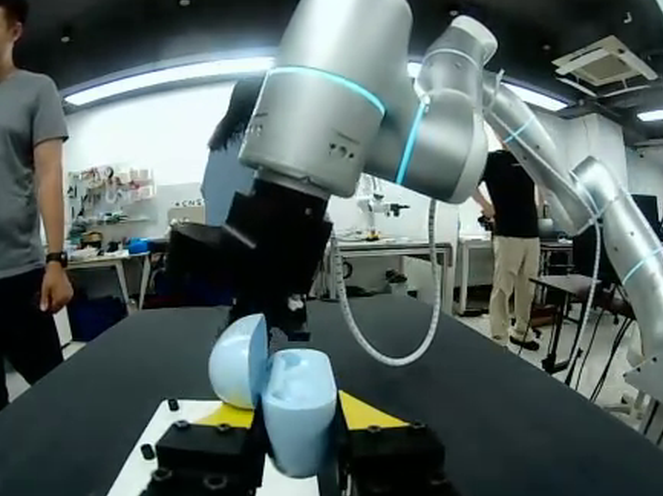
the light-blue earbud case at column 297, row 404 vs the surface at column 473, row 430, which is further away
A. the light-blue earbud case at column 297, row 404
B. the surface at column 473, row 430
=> B
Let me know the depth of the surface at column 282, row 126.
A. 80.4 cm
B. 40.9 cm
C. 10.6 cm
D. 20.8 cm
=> D
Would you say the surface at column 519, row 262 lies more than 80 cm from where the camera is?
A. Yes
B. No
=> A
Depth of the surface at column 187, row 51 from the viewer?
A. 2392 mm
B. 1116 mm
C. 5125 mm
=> A
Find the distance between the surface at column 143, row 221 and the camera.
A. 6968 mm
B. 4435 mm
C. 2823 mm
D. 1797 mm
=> C
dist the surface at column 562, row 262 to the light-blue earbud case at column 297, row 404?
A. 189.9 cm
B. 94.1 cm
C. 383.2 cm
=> C
